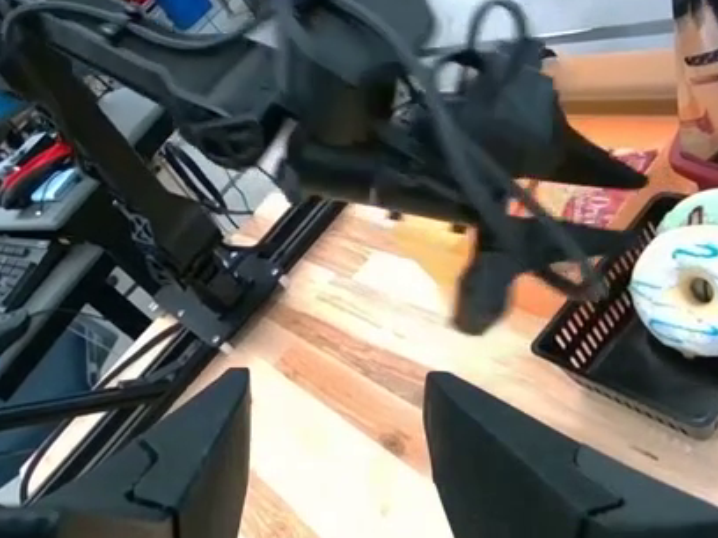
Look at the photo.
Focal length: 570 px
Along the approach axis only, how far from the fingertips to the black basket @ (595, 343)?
275 mm
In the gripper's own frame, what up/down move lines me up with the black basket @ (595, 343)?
down: 119 mm
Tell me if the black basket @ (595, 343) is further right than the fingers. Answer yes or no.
yes
